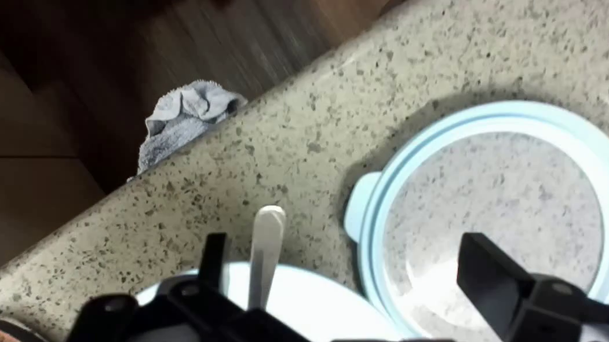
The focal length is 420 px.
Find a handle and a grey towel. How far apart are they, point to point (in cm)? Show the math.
Handle: at (365, 184), depth ≈ 26.4 cm
Grey towel: at (196, 106), depth ≈ 34.6 cm
Gap across the image ≈ 13.8 cm
Depth gap = 34.6 − 26.4 = 8.2 cm
Straight-line distance = √(gap across the image² + depth gap²) = √(13.8² + 8.2²) = 16.1 cm
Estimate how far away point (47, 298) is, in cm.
27.4
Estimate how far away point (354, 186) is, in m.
0.28
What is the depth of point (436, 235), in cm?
28.3
